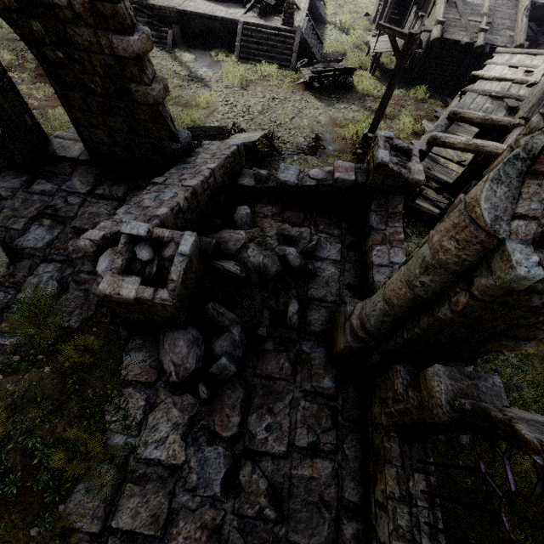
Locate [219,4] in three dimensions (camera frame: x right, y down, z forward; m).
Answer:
(-3.52, -18.00, 18.31)

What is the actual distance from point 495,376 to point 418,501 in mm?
2167

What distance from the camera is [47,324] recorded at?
5.79 metres

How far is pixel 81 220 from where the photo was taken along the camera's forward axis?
752cm

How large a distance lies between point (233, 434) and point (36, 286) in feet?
18.5

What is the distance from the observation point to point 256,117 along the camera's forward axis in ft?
46.9

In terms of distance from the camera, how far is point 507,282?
8.25 feet

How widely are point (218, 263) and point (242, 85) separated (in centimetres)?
1427

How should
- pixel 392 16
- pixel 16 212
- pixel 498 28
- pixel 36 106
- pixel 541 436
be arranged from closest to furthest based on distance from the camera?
pixel 541 436, pixel 16 212, pixel 36 106, pixel 498 28, pixel 392 16

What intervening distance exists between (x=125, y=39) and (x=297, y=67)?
51.0 ft

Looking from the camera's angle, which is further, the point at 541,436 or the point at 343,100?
the point at 343,100

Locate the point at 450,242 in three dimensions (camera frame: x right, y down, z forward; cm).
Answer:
(197, -32, 300)

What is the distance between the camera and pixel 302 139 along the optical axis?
44.7 ft

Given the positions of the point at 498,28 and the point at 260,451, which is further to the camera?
the point at 498,28

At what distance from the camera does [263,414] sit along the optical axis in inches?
215

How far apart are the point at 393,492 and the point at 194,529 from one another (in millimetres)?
3287

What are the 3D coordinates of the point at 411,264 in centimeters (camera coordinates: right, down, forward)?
(188, -10, 366)

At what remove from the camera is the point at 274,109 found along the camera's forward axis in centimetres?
1490

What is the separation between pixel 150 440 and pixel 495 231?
615 centimetres

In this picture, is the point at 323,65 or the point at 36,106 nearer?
the point at 36,106

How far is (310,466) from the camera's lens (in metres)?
5.07

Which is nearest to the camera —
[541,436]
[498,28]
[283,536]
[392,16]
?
[541,436]

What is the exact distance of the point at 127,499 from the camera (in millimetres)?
4602
